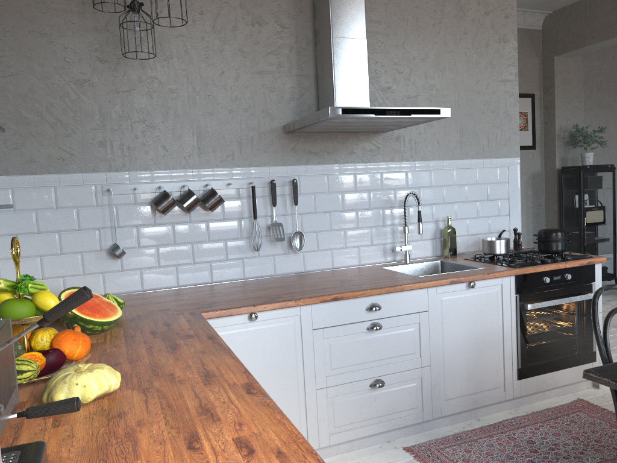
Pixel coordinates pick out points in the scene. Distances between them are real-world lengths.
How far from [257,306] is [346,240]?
109cm

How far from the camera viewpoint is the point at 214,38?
3067mm

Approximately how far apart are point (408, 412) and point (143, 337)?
1.52 m

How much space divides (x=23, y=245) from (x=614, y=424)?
3.27 m

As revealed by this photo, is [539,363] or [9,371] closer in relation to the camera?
[9,371]

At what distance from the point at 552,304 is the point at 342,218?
1357 millimetres

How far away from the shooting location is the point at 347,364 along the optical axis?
8.82 ft

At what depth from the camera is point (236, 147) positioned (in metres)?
3.15

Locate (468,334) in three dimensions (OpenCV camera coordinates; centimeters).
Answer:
(76, 57, 297)

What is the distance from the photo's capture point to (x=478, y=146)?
12.6 feet

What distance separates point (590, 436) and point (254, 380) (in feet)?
7.05

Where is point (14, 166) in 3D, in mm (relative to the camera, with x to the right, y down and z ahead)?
(-1612, -333, 2716)

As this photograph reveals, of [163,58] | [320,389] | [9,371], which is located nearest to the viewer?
[9,371]

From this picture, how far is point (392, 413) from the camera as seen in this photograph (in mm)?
2807

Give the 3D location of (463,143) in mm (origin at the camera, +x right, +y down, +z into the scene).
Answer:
(930, -625, 3776)

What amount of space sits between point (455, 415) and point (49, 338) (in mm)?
2200

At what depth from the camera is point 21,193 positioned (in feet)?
8.85

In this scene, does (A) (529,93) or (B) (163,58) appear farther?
(A) (529,93)

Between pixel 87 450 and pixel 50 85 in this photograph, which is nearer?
pixel 87 450

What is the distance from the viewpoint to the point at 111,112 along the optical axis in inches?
113

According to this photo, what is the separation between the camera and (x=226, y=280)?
3.14 m

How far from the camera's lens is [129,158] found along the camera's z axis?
9.60 ft

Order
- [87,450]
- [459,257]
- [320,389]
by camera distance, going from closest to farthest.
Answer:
[87,450] → [320,389] → [459,257]
